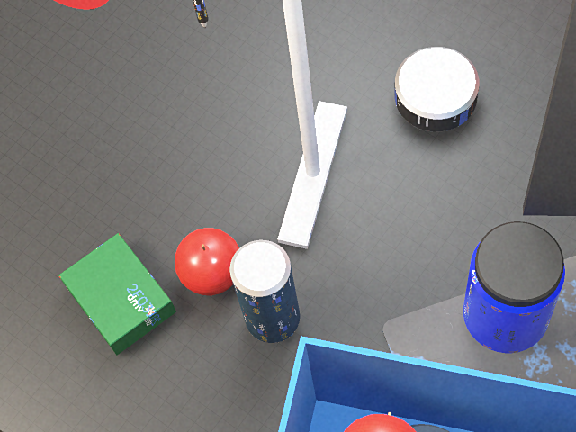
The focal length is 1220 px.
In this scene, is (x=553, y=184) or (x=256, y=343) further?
(x=256, y=343)

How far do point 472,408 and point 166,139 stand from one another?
43.5cm

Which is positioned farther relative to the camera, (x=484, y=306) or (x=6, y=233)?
(x=6, y=233)

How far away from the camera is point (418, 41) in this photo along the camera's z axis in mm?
1293

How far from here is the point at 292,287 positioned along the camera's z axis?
1.082 m

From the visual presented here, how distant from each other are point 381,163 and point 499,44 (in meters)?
0.187

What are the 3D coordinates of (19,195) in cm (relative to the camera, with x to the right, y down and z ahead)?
(-27.6, -2.1, 125.2)

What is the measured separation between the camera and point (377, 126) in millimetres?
1255

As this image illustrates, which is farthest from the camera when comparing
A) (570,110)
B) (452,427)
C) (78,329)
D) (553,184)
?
(78,329)

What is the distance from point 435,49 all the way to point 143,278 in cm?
37.7

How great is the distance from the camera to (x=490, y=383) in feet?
3.185

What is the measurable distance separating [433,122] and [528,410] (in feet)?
1.103

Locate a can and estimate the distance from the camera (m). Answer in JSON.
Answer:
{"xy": [265, 291], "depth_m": 1.046}

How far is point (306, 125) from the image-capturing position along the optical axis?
1125 mm

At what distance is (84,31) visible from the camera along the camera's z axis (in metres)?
1.330

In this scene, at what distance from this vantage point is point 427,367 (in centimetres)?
97.0

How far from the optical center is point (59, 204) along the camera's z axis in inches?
49.00

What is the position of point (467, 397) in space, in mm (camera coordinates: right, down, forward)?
(150, 151, 1018)
